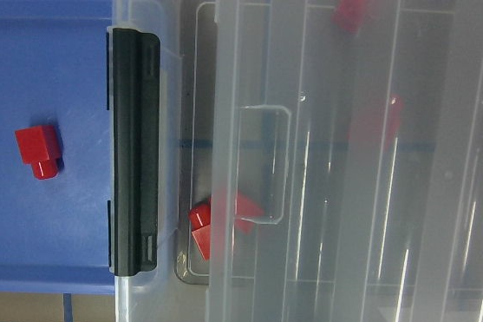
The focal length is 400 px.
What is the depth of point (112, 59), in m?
0.28
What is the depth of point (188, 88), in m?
0.44
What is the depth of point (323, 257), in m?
0.47
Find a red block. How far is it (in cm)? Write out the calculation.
Location: (38, 145)
Edge pixels: (33, 127), (46, 178)
Apparent span = √((46 - 33)² + (178 - 127)²) = 53 px
True span ≈ 5.6 cm
Depth = focal length · true span / apparent span = 400 · 5.6 / 53 = 42.3 cm
